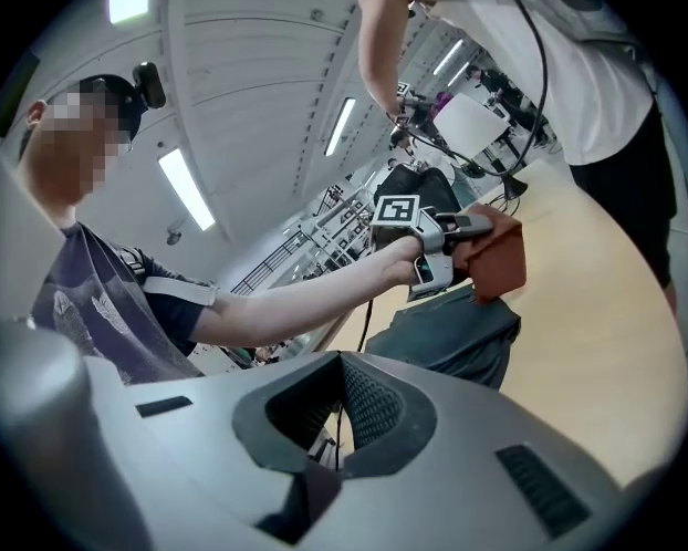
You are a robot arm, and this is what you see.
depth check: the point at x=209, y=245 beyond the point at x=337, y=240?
No

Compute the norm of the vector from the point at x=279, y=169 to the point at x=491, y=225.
10.8 feet

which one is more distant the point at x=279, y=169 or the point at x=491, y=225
The point at x=279, y=169

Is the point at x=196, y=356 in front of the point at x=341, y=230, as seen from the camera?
Yes

